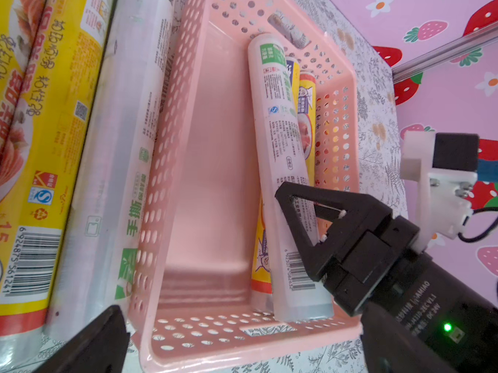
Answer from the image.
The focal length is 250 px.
For a robot that picked up the pink basket near (x=201, y=331), which way would it carry it to reach the white roll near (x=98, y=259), left or right in the frame?
Answer:
left
To get the white roll onto the pink basket near (x=201, y=331), is the required image direction down or up?
Answer:
down
